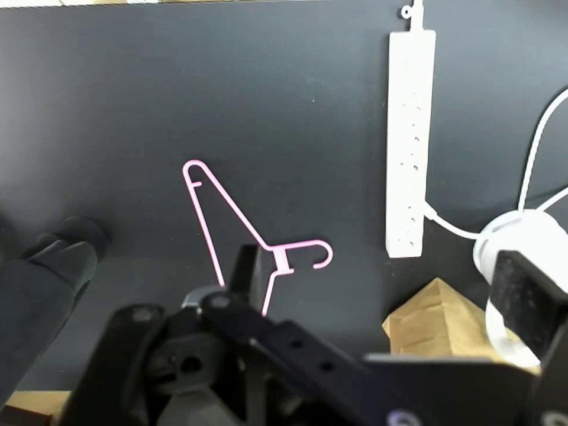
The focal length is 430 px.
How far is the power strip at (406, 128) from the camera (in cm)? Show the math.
Actual size ≈ 5.8 cm
Endpoints: (387, 127), (429, 130)
Apparent size = √((429 − 387)² + (130 − 127)²) = 42 px
Depth = focal length × actual size ÷ apparent size = 430 × 5.8 ÷ 42 = 59.4 cm
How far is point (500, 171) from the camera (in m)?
0.652
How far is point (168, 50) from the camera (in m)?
0.583
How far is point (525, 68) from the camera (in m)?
0.586
